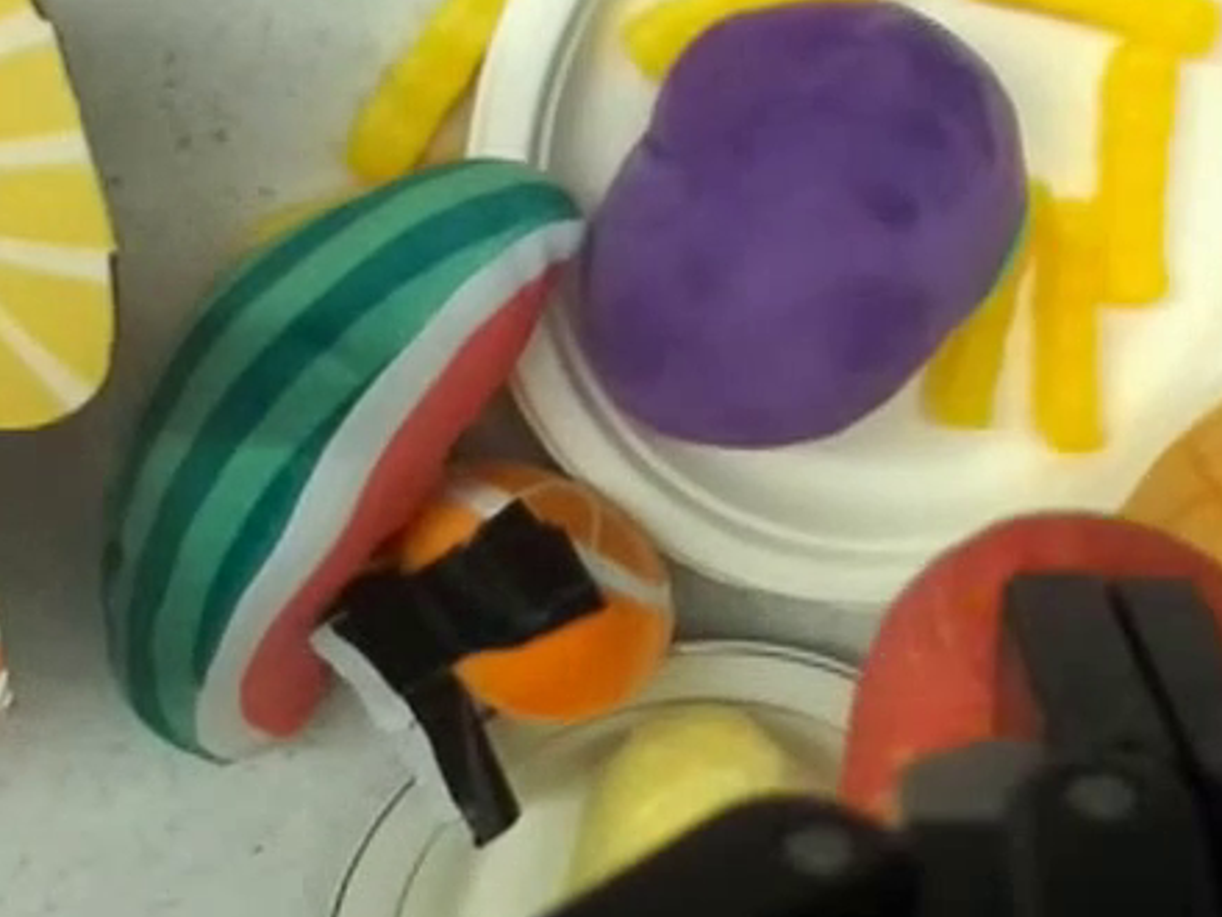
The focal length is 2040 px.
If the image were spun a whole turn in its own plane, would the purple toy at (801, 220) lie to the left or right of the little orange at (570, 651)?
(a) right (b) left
(a)

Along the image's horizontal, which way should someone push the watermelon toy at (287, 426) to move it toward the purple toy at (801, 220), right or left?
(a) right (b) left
(a)

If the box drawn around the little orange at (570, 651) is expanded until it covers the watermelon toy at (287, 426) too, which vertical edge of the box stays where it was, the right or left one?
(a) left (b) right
(b)

